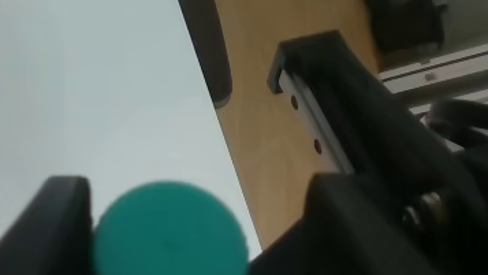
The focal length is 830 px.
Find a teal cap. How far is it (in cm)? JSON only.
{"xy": [168, 267], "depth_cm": 10.2}
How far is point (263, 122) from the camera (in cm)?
246.1
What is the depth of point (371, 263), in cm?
9.3
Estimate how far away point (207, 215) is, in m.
0.107
